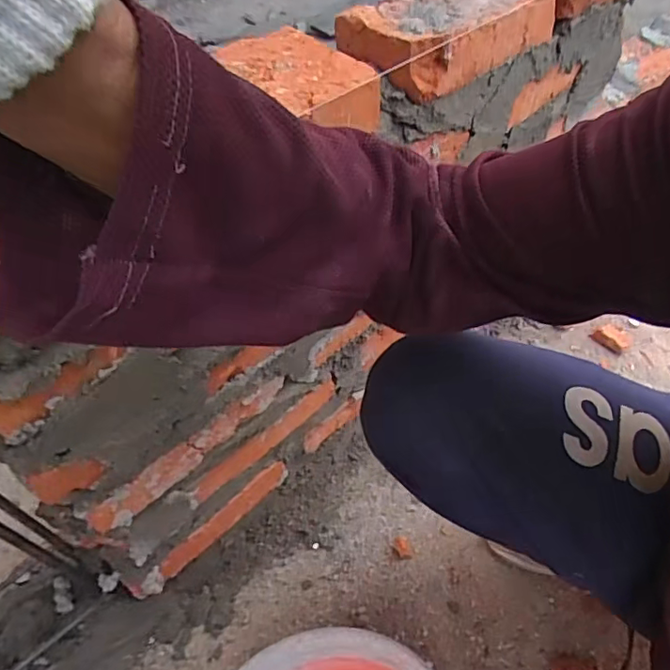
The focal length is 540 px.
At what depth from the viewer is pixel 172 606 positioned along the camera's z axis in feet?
2.030

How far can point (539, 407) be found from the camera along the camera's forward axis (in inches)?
14.10

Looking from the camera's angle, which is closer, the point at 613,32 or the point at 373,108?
the point at 373,108

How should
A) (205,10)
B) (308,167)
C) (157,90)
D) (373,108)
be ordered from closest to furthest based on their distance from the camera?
1. (157,90)
2. (308,167)
3. (373,108)
4. (205,10)

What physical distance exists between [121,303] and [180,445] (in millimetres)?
306

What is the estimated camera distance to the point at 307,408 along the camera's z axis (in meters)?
0.596

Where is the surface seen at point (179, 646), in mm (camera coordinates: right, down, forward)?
(-164, 334, 606)

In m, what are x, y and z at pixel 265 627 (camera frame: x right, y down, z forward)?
(-0.073, 0.321, 0.608)

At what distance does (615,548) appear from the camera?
0.372m

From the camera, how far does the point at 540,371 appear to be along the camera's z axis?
368 millimetres

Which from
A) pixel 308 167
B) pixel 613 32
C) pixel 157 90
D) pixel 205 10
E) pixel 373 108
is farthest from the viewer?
pixel 205 10

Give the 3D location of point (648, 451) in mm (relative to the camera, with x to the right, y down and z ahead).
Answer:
(225, 84, 364)

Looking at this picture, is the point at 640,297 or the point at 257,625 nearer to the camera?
the point at 640,297

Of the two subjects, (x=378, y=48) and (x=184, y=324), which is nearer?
(x=184, y=324)

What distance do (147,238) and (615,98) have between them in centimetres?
83.4

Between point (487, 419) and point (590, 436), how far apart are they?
7.8 cm

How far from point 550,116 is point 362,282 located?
0.465m

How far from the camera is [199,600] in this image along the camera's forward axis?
62.3 centimetres

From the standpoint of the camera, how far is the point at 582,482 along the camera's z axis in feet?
1.170

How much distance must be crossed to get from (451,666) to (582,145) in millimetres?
550

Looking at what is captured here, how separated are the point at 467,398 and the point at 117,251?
0.790ft

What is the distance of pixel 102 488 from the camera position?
0.432 meters

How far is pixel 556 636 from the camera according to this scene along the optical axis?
57.4cm
